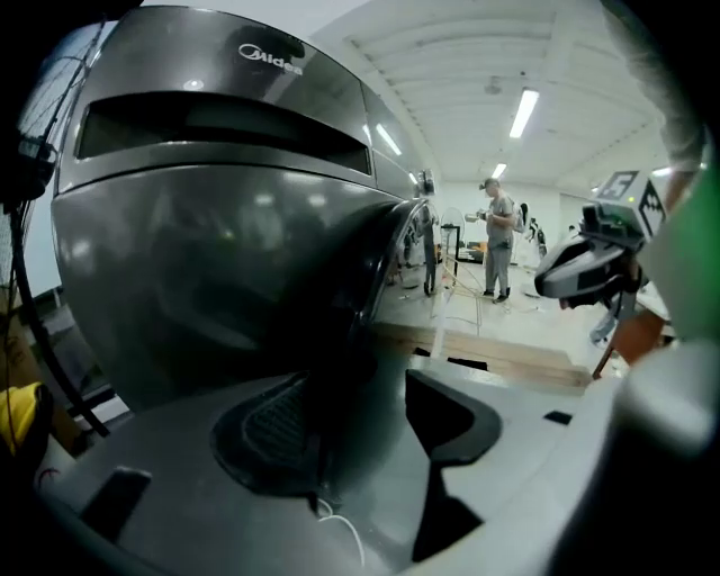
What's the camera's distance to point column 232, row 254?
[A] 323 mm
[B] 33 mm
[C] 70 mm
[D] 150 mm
[C]
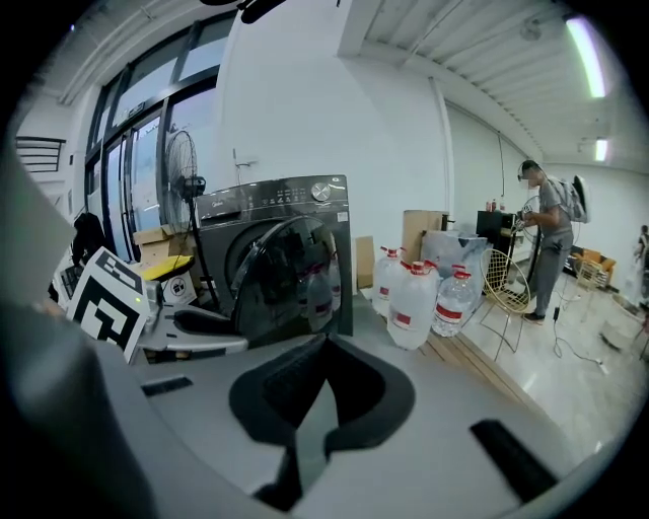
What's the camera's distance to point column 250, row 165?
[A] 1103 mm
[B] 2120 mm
[A]
